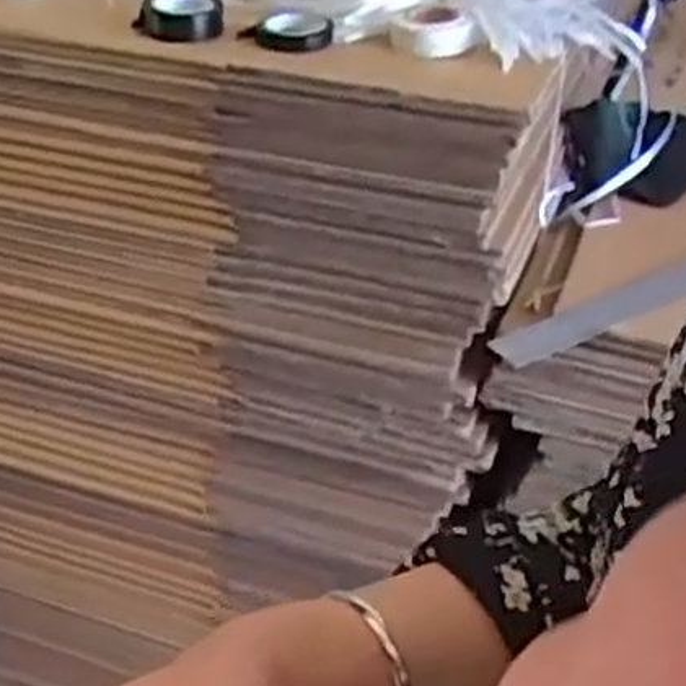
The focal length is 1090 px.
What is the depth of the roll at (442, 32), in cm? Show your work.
Edges: (394, 32), (479, 32)
Physical size ≈ 5.8 cm
Apparent size = 479 - 394 = 85 px
Distance from the camera = focal length · physical size / apparent size = 1090 · 5.8 / 85 = 74.4 cm
